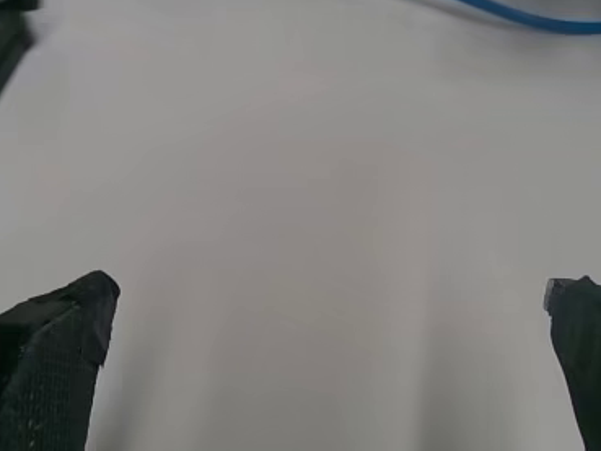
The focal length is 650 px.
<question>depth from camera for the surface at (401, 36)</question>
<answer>28.1 cm</answer>
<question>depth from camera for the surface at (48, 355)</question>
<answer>7.5 cm</answer>
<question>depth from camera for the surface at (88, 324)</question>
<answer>8.9 cm</answer>
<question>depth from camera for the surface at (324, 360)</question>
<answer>18.3 cm</answer>
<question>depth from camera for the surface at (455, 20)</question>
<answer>28.8 cm</answer>
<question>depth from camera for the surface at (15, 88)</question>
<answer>27.6 cm</answer>
